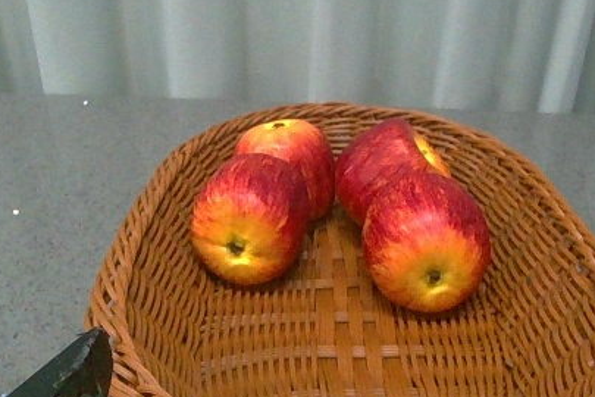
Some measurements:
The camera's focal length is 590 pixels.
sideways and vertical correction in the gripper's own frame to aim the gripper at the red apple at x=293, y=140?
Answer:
left 0.4 inches and down 2.8 inches
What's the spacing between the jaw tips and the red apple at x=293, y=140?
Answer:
10.6 inches
